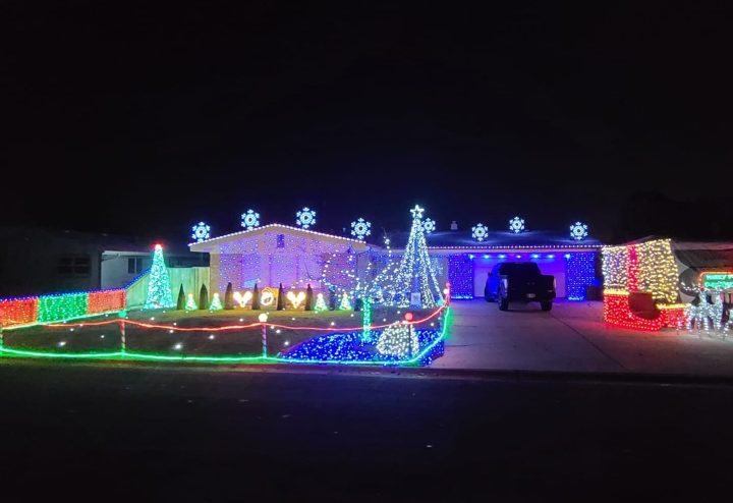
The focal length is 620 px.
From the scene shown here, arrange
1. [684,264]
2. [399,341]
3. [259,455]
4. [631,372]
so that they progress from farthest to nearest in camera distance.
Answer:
[684,264] > [399,341] > [631,372] > [259,455]

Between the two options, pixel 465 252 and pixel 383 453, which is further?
pixel 465 252

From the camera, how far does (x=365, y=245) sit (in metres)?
25.4

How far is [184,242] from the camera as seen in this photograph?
4259cm

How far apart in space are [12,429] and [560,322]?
1567 centimetres

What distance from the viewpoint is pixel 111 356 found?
13062 millimetres

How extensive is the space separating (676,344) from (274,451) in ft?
36.7

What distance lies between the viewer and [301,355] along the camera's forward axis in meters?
13.0

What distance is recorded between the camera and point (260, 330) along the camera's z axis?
17781 mm

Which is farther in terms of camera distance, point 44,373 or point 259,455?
point 44,373

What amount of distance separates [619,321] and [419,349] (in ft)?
25.3

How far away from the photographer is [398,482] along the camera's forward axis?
211 inches

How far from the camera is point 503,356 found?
41.1 feet

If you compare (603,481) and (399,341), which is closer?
(603,481)

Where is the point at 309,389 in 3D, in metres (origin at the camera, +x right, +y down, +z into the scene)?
(-0.89, 2.17, 9.73)

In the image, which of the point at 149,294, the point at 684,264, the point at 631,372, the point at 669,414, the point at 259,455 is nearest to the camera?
the point at 259,455

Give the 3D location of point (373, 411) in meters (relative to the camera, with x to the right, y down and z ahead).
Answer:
(0.09, 2.10, 8.10)

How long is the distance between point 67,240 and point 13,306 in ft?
38.3

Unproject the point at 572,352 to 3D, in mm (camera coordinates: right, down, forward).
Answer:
(4334, 2130, 13008)

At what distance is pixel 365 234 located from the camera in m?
27.8

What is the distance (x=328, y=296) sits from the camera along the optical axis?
25.4 metres

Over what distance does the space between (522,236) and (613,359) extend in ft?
66.4

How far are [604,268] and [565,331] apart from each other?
5955mm
